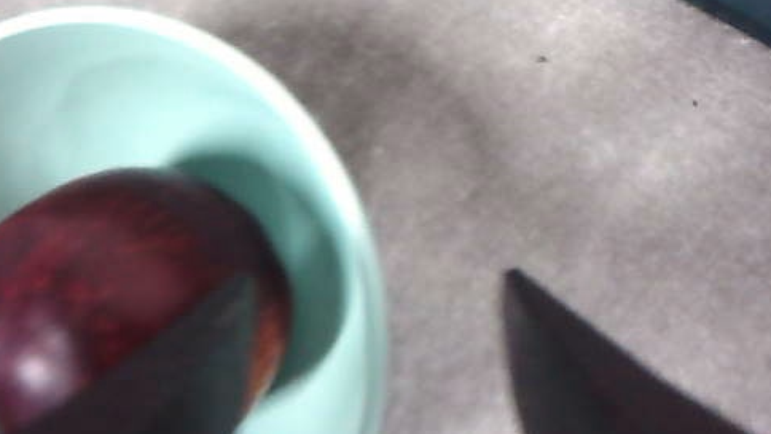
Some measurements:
how far the teal bowl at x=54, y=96 from gripper fingers
[inches] Number only. 3.3
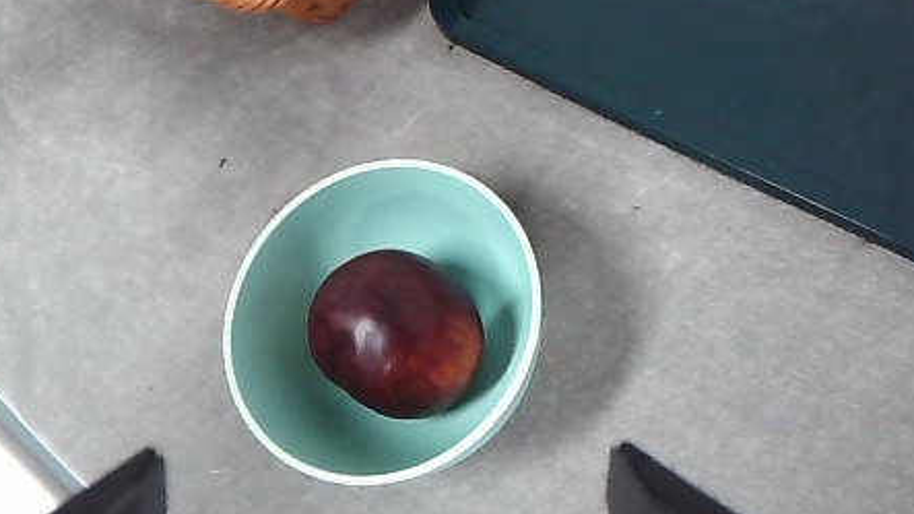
how far the plum at x=393, y=327 from gripper fingers
[inches] Number only. 7.8
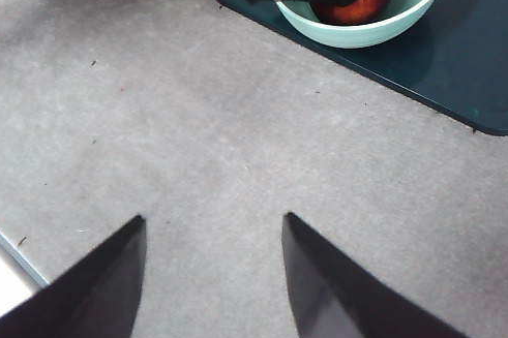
how far the dark tray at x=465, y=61 from gripper fingers
[inches] Number only. 10.5
